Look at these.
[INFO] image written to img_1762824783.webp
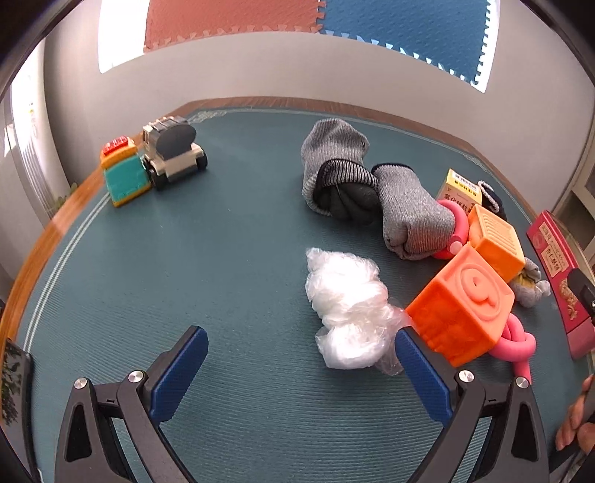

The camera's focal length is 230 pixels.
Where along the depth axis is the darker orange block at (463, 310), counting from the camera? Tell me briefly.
Roughly 9.5 cm from the viewpoint.
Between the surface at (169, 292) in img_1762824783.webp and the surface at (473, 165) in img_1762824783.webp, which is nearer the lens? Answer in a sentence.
That's the surface at (169, 292) in img_1762824783.webp.
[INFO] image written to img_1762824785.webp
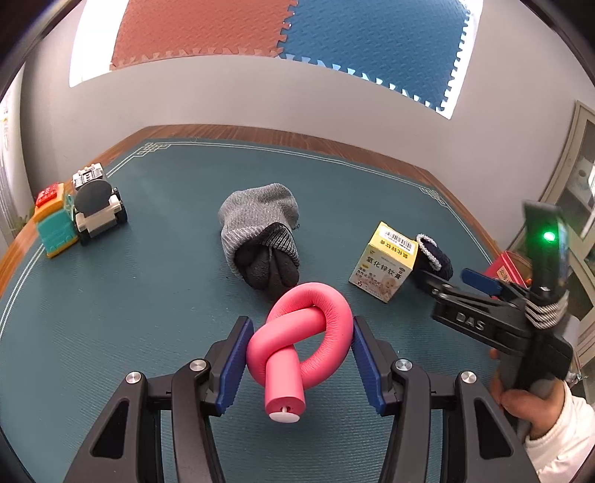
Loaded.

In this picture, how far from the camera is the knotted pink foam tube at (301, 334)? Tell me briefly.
Around 10.6 cm.
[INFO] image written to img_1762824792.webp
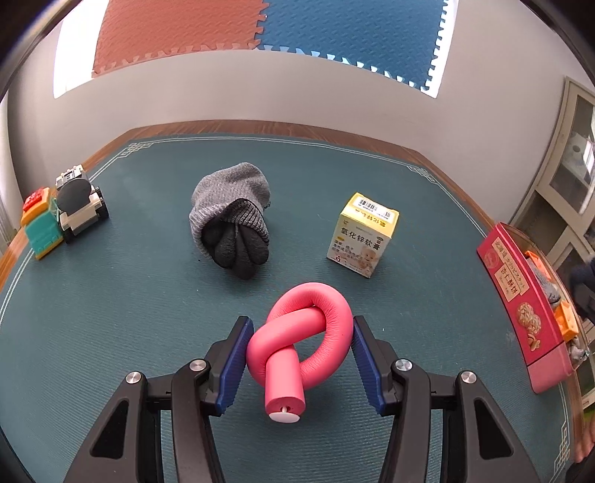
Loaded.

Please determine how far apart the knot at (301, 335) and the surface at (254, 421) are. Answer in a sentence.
The distance is about 6.4 cm.
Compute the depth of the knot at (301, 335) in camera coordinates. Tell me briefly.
Maybe 10.6 cm.
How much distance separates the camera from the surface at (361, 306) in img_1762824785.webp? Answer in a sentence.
It's about 20.3 cm away.
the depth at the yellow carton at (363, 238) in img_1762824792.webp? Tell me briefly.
17.8 cm from the camera.
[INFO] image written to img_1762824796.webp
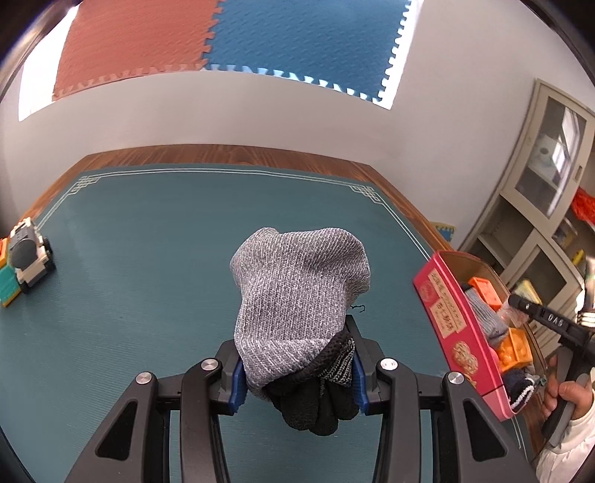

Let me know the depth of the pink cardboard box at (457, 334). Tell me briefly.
Somewhere near 21.4 cm.
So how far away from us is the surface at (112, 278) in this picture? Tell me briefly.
Depth: 19.4 cm.
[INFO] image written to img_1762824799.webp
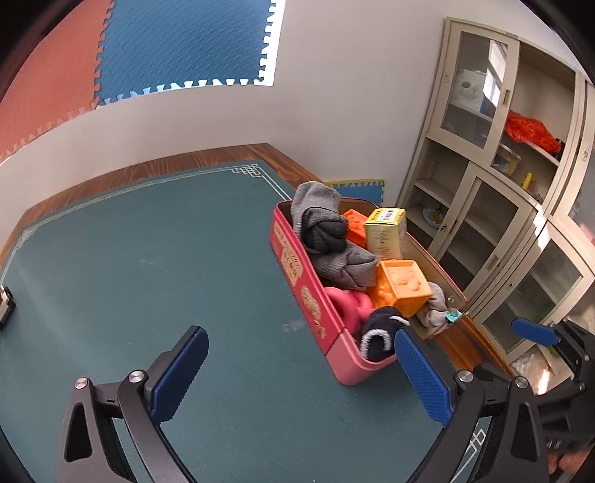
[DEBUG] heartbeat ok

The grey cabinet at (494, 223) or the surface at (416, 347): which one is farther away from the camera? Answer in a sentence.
That's the grey cabinet at (494, 223).
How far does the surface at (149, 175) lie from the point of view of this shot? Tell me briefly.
Approximately 48.4 cm.
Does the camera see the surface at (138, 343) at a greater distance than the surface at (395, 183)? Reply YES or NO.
NO
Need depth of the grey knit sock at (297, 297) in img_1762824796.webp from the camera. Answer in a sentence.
The grey knit sock at (297, 297) in img_1762824796.webp sits about 9.6 cm away.
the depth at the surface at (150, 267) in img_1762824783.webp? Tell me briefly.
Maybe 15.1 cm.
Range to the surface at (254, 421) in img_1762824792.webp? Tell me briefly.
Looks like 10.8 cm.
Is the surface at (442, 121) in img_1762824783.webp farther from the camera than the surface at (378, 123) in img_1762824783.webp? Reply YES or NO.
YES
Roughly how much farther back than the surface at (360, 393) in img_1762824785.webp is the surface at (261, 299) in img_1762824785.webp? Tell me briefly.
4.2 cm farther.
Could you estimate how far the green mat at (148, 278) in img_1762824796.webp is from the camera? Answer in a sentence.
It's roughly 21.0 cm from the lens.
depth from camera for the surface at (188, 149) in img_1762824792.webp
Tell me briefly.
35.5 cm.
